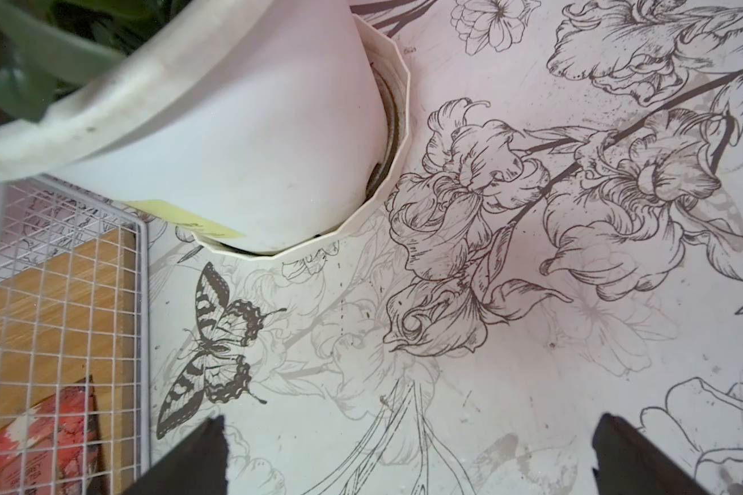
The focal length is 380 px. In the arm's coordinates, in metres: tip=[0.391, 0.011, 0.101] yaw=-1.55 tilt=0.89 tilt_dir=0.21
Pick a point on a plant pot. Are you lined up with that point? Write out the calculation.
Plant pot: pixel (228, 132)
Where the gripper would land, going straight down: (458, 424)
Error right in the image ≈ -0.059 m
Error up in the image ≈ 0.085 m
Image right, in the arm's axes = (cos(yaw), sin(yaw)) = (cos(-1.55), sin(-1.55)) = (0.021, -1.000)
Image up, in the arm's axes = (-sin(yaw), cos(yaw)) = (1.000, 0.021)
Move = error right × image right + error up × image up = -0.059 × (0.021, -1.000) + 0.085 × (1.000, 0.021) = (0.084, 0.061) m
New position = tip + move = (0.391, 0.011) + (0.084, 0.061) = (0.475, 0.072) m
Length of the move = √(0.084² + 0.061²) = 0.104 m
Lined up (within 0.02 m)? 0.104 ≥ 0.02, so no
